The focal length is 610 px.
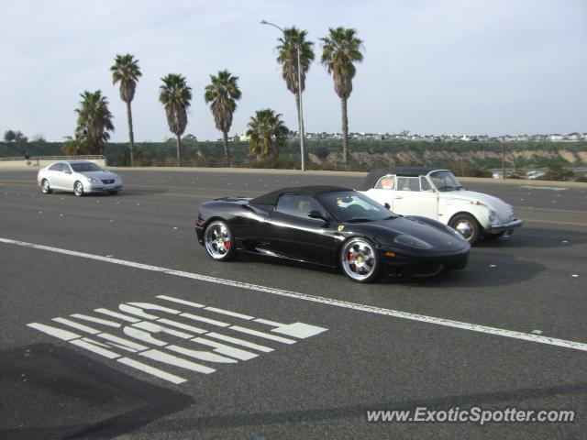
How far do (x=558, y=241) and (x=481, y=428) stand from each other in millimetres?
8620

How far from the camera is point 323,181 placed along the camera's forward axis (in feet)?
102

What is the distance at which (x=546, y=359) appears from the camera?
530 centimetres

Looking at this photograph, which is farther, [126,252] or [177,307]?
[126,252]

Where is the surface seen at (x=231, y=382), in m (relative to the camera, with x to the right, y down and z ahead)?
(-0.50, 1.33, 4.95)

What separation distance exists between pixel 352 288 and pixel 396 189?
4818 mm

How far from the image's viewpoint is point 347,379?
16.2 ft

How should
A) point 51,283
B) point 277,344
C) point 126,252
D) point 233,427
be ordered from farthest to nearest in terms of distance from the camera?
point 126,252, point 51,283, point 277,344, point 233,427

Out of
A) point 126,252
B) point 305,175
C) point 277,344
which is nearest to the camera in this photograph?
point 277,344

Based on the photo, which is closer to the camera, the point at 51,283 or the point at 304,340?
the point at 304,340

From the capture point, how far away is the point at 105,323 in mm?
6676

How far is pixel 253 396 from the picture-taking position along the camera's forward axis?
15.3ft

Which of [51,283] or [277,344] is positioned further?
[51,283]

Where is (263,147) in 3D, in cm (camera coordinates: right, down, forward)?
(-265, -647, 5388)

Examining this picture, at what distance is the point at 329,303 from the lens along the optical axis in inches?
286

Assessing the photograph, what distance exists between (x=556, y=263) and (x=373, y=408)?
628 cm

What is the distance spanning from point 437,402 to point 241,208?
574 centimetres

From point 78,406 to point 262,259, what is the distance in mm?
5221

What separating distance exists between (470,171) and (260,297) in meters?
27.4

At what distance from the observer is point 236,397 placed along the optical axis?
4656 millimetres

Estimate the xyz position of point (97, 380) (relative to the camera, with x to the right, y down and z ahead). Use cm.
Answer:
(-162, 133, 501)

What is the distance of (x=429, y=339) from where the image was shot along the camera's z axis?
19.4ft

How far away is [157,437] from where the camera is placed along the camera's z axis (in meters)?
4.04
